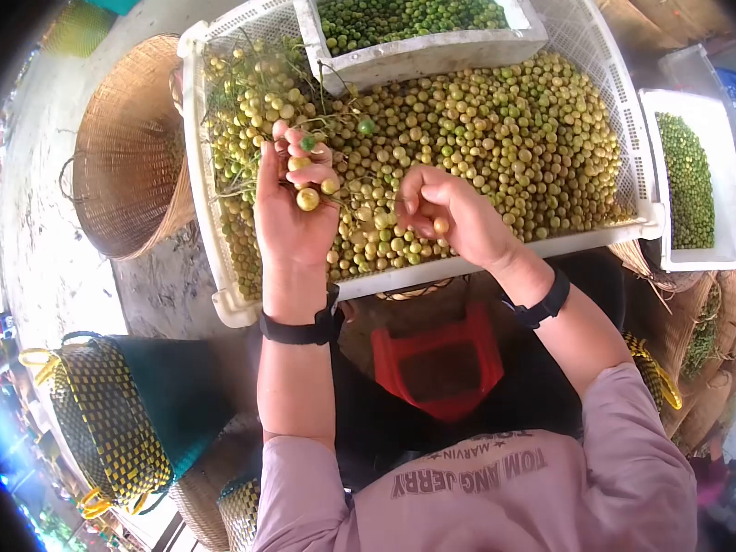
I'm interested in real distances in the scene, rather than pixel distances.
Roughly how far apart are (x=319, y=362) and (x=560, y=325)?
0.262 metres

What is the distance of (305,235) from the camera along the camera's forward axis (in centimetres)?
24.4

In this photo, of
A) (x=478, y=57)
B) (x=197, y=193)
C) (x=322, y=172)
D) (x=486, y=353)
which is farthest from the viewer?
(x=486, y=353)

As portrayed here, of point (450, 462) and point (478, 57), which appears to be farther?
point (478, 57)

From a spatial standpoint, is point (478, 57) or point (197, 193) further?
point (197, 193)

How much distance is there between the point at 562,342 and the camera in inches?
10.03

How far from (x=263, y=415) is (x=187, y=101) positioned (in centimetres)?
52.3

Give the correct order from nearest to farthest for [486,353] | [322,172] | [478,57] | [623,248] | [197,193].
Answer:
[322,172] < [478,57] < [197,193] < [623,248] < [486,353]

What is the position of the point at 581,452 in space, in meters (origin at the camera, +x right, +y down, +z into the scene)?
(0.209, 0.176, 0.178)

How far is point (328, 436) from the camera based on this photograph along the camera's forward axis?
0.326m

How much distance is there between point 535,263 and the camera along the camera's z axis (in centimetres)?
24.5

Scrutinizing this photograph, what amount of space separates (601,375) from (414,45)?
17.50 inches

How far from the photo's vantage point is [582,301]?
233 mm

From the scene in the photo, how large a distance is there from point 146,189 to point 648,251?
5.351 ft

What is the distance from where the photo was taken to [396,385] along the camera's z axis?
2.178ft

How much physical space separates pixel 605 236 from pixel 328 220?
0.416 m

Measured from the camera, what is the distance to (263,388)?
291 mm

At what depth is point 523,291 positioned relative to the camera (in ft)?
0.854

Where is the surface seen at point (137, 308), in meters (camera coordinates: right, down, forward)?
(-1.231, 0.152, 1.119)

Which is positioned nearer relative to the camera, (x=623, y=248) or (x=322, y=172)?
(x=322, y=172)

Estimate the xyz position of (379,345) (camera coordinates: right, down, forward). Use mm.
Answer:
(36, 220, 881)

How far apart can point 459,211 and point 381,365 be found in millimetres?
627

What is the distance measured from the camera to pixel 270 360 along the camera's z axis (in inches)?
10.88
